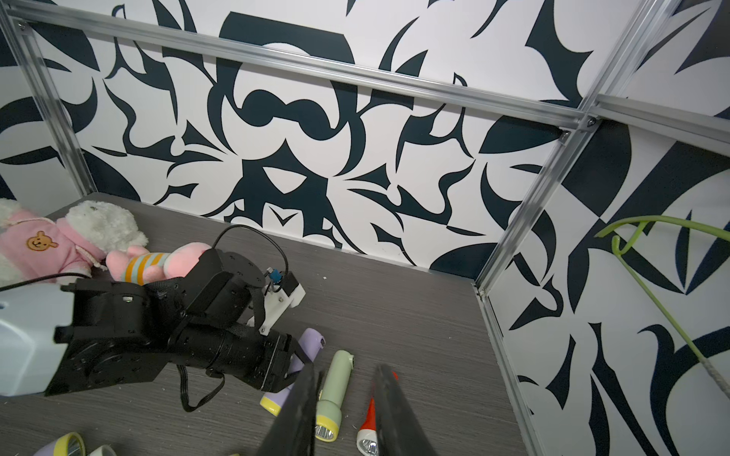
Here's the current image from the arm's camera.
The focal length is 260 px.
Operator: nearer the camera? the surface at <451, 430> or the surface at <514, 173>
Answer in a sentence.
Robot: Comparing how far the surface at <451, 430> and the surface at <514, 173> are from the camera, the nearer is the surface at <451, 430>.
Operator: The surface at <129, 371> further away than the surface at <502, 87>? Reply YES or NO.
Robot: NO
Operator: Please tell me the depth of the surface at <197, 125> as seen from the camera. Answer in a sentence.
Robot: The photo places the surface at <197, 125> at a depth of 62.9cm.
